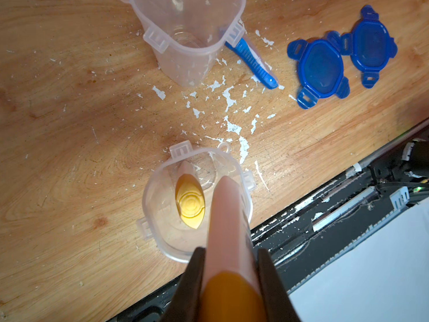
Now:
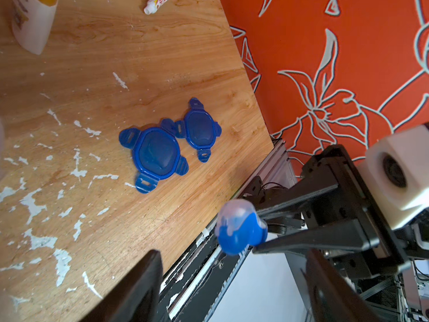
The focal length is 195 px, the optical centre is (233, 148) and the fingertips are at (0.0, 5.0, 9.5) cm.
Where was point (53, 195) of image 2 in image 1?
[240, 94]
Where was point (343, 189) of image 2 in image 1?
out of view
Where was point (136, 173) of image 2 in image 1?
[298, 87]
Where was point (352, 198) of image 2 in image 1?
out of view
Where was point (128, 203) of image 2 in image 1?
[290, 114]
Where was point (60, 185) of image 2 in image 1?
[244, 86]
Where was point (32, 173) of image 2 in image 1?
[229, 73]
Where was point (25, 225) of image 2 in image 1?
[224, 112]
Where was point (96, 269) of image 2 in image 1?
[263, 162]
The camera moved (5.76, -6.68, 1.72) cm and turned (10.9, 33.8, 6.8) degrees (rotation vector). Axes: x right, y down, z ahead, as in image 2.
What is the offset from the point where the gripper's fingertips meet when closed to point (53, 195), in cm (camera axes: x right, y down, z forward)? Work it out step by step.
Same point in image 1: (240, 94)
Lens distortion: small, but non-square pixels can throw off triangulation
Depth ≈ 23.6 cm
Right of the camera ≈ -21.9 cm
Down from the camera ≈ 5.4 cm
Offset = (right, down, depth) - fingertips = (-21.9, 5.4, 23.6) - (0.0, 5.0, 9.5) = (-21.9, 0.4, 14.1) cm
Between the fingers? no
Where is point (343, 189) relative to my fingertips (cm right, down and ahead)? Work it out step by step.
Same point in image 1: out of view, so can't triangulate
Depth ≈ 17.1 cm
Right of the camera ≈ 9.6 cm
Down from the camera ≈ 3.4 cm
Offset = (right, down, depth) - fingertips = (9.6, 3.4, 17.1) - (0.0, 5.0, 9.5) = (9.6, -1.6, 7.6) cm
Between the fingers? no
